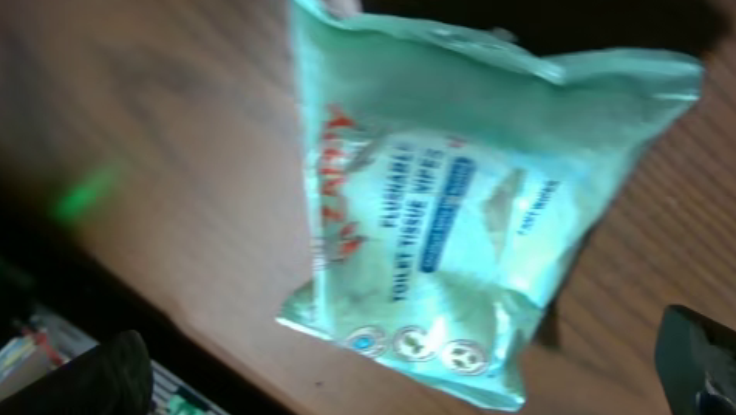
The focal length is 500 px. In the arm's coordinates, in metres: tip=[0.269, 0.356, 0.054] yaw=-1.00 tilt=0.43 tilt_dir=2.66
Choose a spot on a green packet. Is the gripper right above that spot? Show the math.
Green packet: pixel (477, 140)
Going straight down, the gripper lands at: (440, 244)
Offset right in the image ≈ 0.005 m
Offset up in the image ≈ 0.028 m
Image right, in the arm's axes = (cos(yaw), sin(yaw)) = (cos(-1.00), sin(-1.00)) = (0.540, -0.841)
Image up, in the arm's axes = (-sin(yaw), cos(yaw)) = (0.841, 0.540)
Move = offset right × image right + offset up × image up = 0.005 × (0.540, -0.841) + 0.028 × (0.841, 0.540) = (0.026, 0.011) m
New position = tip + move = (0.269, 0.356) + (0.026, 0.011) = (0.295, 0.367) m
Length of the move = √(0.026² + 0.011²) = 0.028 m
Lined up (within 0.02 m)? 0.028 ≥ 0.02, so no
